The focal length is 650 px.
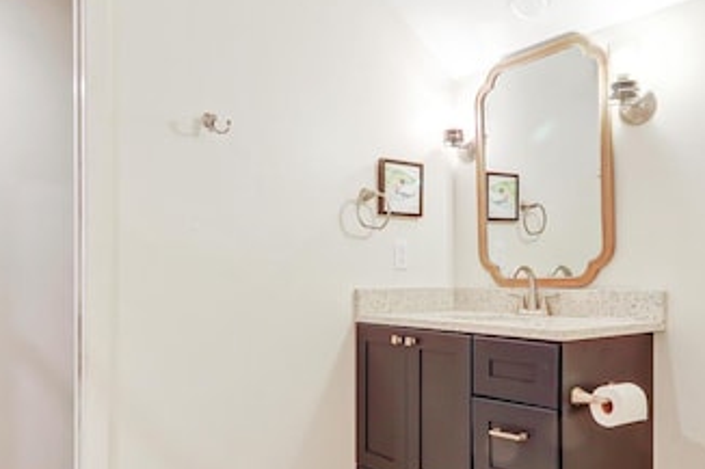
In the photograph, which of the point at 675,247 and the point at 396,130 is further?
the point at 396,130

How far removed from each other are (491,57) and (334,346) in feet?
4.36

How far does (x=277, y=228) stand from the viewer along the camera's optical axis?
232 centimetres

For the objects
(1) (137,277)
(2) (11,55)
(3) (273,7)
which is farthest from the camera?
(2) (11,55)

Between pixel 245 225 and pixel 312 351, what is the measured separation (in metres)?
0.54

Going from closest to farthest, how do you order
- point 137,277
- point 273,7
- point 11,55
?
1. point 137,277
2. point 273,7
3. point 11,55

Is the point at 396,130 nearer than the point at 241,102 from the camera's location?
No

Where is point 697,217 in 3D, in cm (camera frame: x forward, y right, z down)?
(209, 109, -5)

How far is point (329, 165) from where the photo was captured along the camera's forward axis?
8.14ft

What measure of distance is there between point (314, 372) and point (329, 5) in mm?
1382

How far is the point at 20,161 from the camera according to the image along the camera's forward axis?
2.85m

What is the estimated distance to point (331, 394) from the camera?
96.0 inches

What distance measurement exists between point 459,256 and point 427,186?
336mm

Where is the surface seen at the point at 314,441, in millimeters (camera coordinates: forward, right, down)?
(2374, -144, 787)

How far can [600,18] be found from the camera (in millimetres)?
2352

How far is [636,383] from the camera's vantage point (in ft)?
6.84

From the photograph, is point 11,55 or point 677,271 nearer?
point 677,271

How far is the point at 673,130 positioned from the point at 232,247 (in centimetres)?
150

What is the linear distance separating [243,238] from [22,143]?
1.30 meters

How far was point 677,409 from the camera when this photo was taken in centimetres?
209

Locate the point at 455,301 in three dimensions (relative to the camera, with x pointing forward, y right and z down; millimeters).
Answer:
(2828, 447, 301)

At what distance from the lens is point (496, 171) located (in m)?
2.70

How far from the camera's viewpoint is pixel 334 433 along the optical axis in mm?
2434
